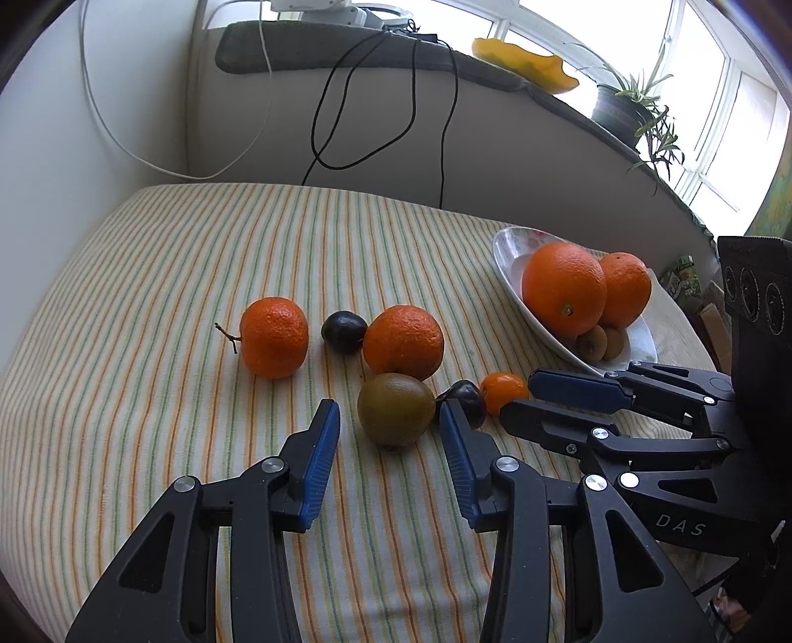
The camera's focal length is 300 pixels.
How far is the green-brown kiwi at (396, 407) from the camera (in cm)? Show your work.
True span ≈ 3.1 cm
Edges: (396, 373), (396, 447)
Apparent span = 447 - 373 = 74 px
Distance = focal length * true span / apparent span = 300 * 3.1 / 74 = 12.6 cm
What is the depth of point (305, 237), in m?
0.214
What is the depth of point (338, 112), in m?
0.313
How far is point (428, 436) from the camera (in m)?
0.135
